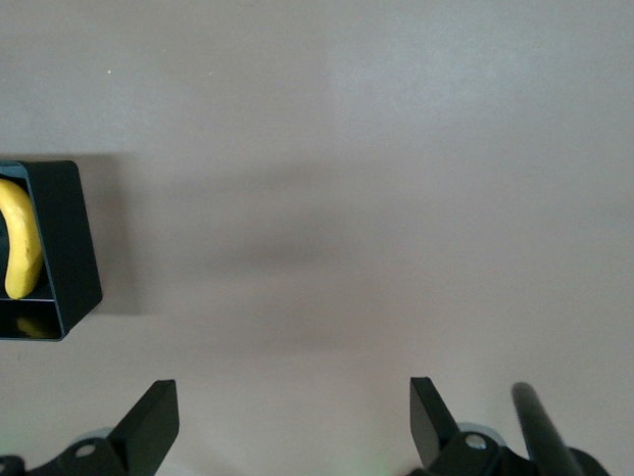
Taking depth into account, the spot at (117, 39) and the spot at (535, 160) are 21.9 inches apart.
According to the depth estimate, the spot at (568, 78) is 18.4 inches from the camera.
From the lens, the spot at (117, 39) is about 19.9 inches away.
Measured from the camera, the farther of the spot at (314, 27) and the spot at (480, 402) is the spot at (480, 402).
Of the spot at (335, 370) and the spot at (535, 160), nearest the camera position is the spot at (535, 160).
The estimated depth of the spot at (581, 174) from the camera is 19.6 inches.
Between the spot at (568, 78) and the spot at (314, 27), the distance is 12.2 inches.
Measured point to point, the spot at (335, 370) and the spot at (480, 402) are 9.1 inches apart.
